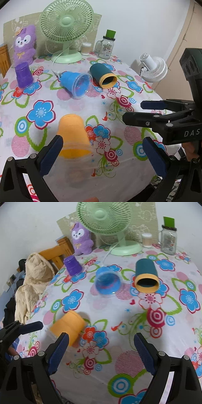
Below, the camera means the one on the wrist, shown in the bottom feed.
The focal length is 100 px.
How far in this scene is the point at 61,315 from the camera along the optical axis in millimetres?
287

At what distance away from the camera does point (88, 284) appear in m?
0.333

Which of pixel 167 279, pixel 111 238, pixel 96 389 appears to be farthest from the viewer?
pixel 111 238

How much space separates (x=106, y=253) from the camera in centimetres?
45.3

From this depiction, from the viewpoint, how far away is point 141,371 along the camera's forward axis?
13.9 cm

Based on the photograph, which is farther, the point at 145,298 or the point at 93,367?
the point at 145,298

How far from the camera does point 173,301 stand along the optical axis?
202 mm

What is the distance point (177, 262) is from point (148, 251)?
0.150 meters

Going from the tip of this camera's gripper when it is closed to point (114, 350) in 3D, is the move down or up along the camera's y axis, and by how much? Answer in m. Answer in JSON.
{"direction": "down", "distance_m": 0.057}

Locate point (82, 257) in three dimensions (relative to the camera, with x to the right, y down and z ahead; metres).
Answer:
(-0.105, -0.261, 0.499)

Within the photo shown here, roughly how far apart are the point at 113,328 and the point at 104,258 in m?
0.344

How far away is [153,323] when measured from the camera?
0.626ft

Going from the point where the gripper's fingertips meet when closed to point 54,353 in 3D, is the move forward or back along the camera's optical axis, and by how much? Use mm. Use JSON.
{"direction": "back", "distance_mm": 57}

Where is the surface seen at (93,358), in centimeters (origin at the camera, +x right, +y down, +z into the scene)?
(-1.7, 12.1, 18.6)

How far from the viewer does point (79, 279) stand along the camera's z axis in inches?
14.60

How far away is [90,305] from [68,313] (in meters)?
0.077

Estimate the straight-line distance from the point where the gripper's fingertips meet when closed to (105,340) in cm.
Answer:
8.7

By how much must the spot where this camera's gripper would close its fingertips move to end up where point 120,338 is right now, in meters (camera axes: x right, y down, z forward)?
(0.041, 0.033, 0.070)

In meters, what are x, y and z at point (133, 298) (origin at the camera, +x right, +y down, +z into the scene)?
(0.087, -0.013, 0.246)

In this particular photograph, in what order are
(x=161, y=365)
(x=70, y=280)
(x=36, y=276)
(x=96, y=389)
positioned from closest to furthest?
1. (x=161, y=365)
2. (x=96, y=389)
3. (x=70, y=280)
4. (x=36, y=276)

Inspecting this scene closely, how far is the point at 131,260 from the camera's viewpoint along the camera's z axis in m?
0.356

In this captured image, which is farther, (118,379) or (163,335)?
(163,335)

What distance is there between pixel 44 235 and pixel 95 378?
0.886 m

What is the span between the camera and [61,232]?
19.32 inches

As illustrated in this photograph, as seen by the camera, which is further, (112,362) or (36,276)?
(36,276)

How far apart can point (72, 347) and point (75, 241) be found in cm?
53.3

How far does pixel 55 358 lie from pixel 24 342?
353 millimetres
